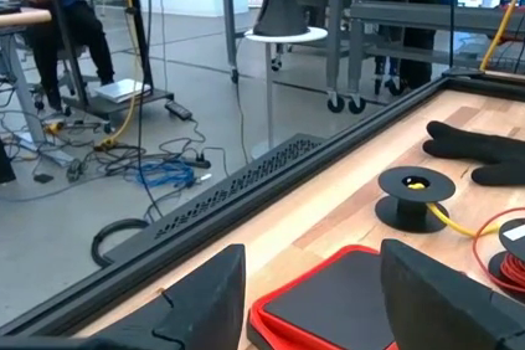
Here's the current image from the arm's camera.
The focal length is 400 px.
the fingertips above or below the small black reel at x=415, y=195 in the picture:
below
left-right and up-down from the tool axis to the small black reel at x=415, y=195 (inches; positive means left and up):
(-4.4, -2.6)
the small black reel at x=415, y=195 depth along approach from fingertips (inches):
9.1
